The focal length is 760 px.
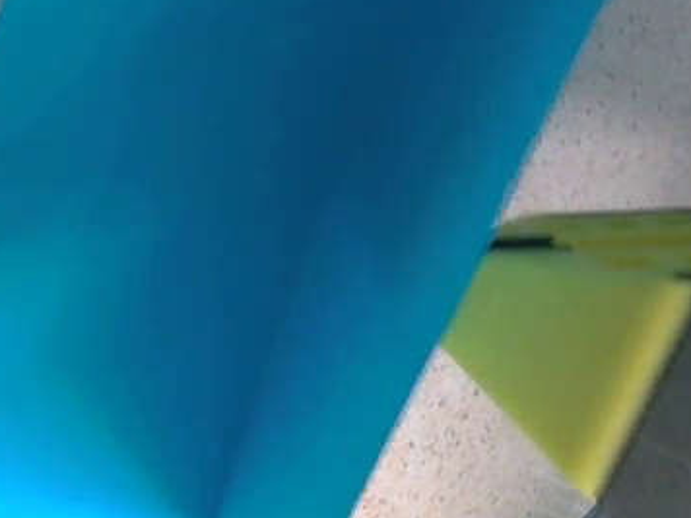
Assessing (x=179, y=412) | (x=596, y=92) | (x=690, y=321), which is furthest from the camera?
(x=596, y=92)

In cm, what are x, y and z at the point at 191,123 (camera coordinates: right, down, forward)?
(-2.9, -2.5, 14.0)

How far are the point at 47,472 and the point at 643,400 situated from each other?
4.09 inches

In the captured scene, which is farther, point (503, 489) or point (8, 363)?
point (503, 489)

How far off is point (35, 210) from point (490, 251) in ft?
0.251

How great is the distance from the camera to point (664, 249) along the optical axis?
130 mm

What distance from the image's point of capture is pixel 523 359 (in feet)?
0.397

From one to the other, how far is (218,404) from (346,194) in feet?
0.178

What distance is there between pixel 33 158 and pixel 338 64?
6.9cm

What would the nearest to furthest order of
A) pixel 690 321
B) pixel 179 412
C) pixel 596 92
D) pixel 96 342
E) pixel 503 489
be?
1. pixel 690 321
2. pixel 96 342
3. pixel 179 412
4. pixel 596 92
5. pixel 503 489

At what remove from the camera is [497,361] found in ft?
0.407

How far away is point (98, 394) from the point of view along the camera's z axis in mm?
140

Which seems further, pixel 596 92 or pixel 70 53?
pixel 596 92

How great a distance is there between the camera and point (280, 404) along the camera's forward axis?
0.167 meters

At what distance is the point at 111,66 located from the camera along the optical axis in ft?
0.412

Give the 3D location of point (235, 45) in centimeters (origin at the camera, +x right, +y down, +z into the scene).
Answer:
(-2.1, -4.0, 14.3)

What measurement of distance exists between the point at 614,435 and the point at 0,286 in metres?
0.098

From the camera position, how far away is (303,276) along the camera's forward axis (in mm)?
170

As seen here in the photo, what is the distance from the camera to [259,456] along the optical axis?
0.168 meters

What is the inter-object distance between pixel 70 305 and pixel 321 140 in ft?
0.211

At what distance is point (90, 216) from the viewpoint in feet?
0.423

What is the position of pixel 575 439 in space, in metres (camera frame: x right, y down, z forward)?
(0.034, 0.027, 0.115)

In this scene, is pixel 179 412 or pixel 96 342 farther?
pixel 179 412
